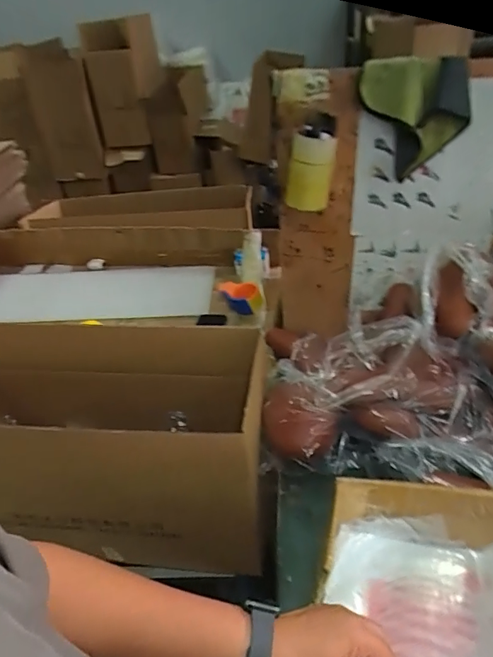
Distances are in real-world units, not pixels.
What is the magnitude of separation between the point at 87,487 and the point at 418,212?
2.895 ft

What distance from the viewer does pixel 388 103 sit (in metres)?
0.791

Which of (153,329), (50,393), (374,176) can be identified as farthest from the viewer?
(50,393)

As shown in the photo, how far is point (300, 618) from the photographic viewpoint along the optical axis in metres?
0.437

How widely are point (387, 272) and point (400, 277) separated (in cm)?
5.1

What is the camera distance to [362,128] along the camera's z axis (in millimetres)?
841

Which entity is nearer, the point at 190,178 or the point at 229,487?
the point at 229,487

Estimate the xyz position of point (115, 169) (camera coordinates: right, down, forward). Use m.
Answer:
(-0.783, -0.948, 2.667)

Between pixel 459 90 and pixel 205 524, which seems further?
pixel 205 524

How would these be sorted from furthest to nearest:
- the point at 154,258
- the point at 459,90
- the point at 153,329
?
1. the point at 154,258
2. the point at 153,329
3. the point at 459,90

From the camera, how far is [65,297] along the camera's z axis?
4.827 ft

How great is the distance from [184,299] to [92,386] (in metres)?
0.410

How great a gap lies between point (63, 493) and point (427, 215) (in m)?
0.942

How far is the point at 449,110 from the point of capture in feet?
2.599

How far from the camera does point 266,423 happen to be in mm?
940

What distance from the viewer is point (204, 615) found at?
1.309 feet

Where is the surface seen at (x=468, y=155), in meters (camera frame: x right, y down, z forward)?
(0.431, -0.337, 0.867)

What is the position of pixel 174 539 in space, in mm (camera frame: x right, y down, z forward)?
(-158, 464, 981)

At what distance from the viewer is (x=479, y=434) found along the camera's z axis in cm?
78.7

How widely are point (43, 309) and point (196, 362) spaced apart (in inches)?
27.52

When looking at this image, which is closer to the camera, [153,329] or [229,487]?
[229,487]

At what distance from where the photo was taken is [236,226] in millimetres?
1486

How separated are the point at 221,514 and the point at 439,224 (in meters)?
0.774
